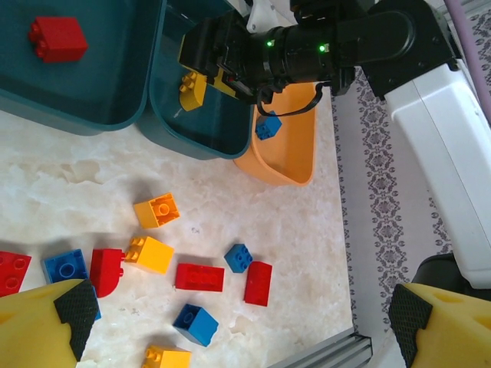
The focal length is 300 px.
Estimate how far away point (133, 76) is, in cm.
34.9
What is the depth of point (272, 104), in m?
0.59
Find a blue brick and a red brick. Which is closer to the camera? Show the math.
Blue brick: at (268, 125), depth ≈ 52.1 cm
Red brick: at (57, 39), depth ≈ 29.8 cm
Compare the depths: 29.8 < 52.1
Answer: red brick
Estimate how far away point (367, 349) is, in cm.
71.4
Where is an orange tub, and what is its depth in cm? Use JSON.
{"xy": [291, 164], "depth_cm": 57.5}
